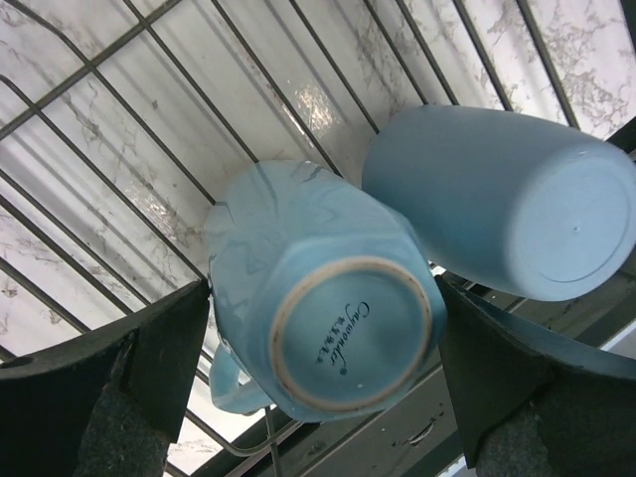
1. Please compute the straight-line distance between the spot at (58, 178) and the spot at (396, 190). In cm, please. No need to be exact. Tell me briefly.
Straight line: 17 centimetres.
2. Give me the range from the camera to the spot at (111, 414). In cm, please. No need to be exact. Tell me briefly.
I'd estimate 8 centimetres.
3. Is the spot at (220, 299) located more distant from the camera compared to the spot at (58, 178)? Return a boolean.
false
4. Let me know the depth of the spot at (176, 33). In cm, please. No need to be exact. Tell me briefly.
Somewhere near 19 centimetres.
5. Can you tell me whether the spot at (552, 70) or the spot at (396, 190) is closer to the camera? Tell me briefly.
Should be the spot at (396, 190).
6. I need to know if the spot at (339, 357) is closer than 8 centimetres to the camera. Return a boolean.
false
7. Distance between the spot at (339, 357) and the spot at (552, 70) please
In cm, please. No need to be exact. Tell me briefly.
About 24 centimetres apart.
